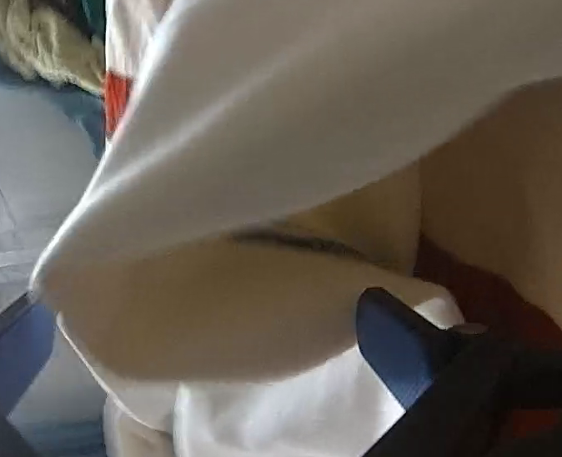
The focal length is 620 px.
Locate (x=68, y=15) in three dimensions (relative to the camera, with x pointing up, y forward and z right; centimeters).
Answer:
(46.7, 125.5, -46.3)

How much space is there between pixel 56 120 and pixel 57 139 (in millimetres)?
57

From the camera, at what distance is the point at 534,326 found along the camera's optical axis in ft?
0.634

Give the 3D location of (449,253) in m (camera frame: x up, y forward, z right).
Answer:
(-0.010, 0.229, 0.064)

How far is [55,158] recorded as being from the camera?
173.9cm

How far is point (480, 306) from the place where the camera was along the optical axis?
217 millimetres

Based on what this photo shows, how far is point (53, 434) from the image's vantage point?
1.964 meters

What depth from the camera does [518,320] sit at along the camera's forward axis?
0.657ft

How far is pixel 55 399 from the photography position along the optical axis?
199.8cm

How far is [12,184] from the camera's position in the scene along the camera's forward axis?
1.716 metres

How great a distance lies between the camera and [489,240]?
0.208 m

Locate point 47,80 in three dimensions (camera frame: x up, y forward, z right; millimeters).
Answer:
(395, 1559, -625)

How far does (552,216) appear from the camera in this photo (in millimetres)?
181
